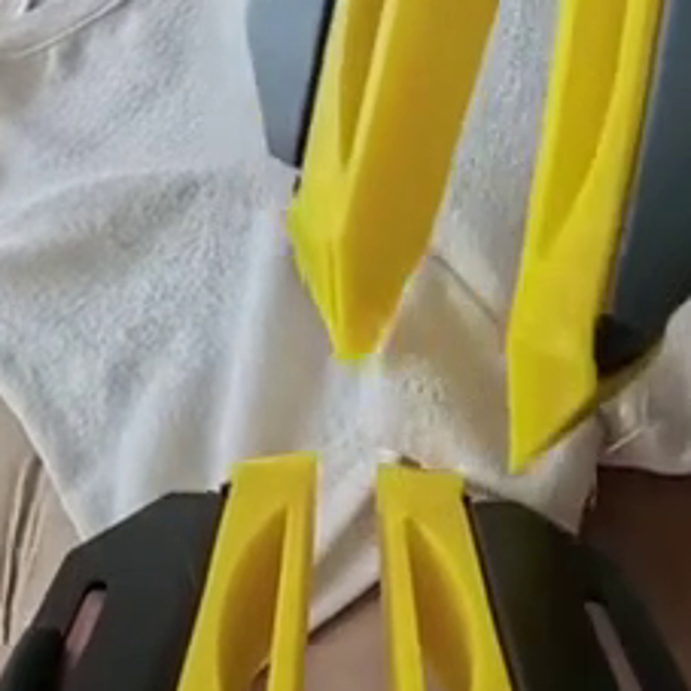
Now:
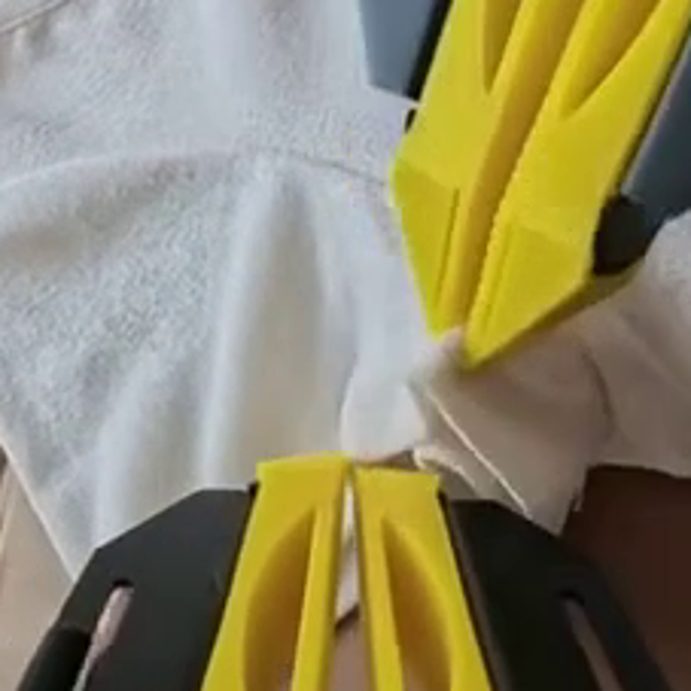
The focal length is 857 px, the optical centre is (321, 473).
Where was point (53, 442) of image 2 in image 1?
[80, 446]
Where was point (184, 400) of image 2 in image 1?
[198, 406]
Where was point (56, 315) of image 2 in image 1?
[82, 325]
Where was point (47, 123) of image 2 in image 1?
[79, 141]
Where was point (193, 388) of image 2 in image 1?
[208, 394]
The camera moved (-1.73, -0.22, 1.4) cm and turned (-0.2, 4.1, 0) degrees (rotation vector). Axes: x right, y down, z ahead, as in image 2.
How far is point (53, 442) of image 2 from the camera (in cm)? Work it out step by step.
Same point in image 1: (80, 446)
Lens distortion: too large to triangulate
Estimated depth: about 29.7 cm
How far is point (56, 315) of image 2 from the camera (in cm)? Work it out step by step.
Same point in image 1: (82, 325)
Lens distortion: too large to triangulate
Estimated depth: about 30.7 cm
